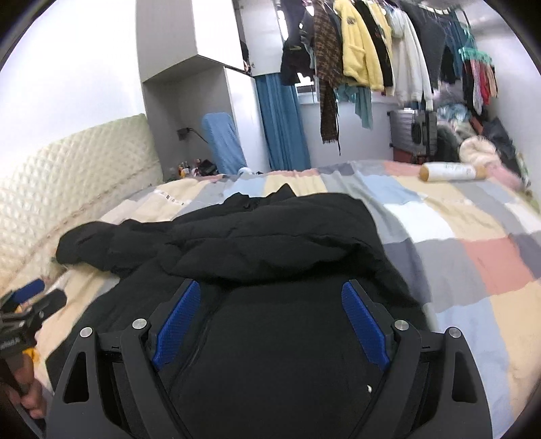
point (372, 254) distance from lens (centimetres): 25
spatial distance point (197, 98) to point (355, 310) (centimetres): 161
point (213, 121) observed depth (centimetres): 103
measured depth of point (264, 281) (centimetres): 30
farther from lens, point (270, 380) or point (355, 310): point (270, 380)
point (197, 98) depth (centimetres): 125
distance from camera to point (142, 279) (centimetres): 35
straight-line distance point (142, 279) to point (270, 380) (centimetres): 31
